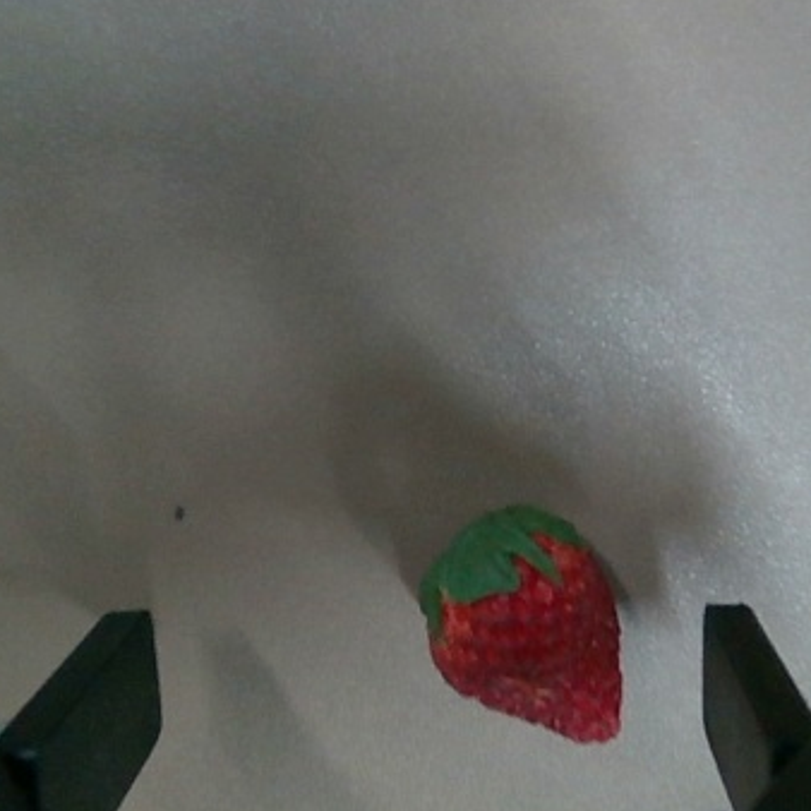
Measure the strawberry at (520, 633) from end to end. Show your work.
True size ≈ 3.2 cm
Opposite edges: (520, 507), (520, 718)
Apparent size = 718 - 507 = 211 px
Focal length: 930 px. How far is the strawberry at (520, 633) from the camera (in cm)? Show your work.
Depth = focal length * true size / apparent size = 930 * 3.2 / 211 = 14.1 cm
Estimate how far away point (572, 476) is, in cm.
15.9
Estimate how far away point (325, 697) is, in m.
0.161
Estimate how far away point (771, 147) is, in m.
0.155
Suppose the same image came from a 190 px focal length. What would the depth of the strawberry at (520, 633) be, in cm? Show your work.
Depth = focal length * true size / apparent size = 190 * 3.2 / 211 = 2.9 cm
